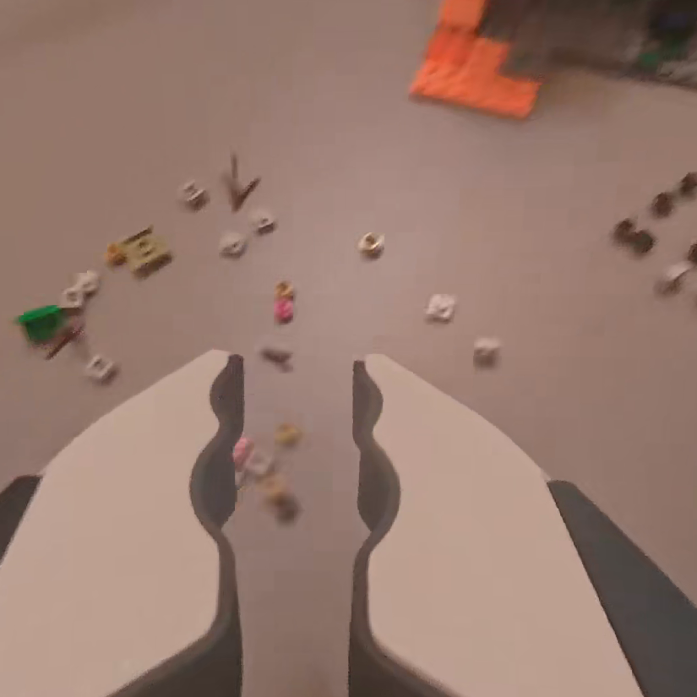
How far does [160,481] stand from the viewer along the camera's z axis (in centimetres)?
8.9

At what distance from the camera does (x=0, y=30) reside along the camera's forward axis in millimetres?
336

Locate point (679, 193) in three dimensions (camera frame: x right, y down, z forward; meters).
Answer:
(0.121, -0.055, 0.268)

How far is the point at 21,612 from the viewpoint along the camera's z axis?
6.8 centimetres

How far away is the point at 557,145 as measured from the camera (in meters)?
0.282

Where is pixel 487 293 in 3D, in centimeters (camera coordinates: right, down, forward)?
(4.9, -1.8, 25.8)

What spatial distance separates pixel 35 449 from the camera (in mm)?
245

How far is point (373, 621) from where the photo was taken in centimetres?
7.1

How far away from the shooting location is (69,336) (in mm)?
262

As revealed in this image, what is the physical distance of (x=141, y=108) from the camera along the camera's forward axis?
309mm

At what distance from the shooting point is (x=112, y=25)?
1.085 feet
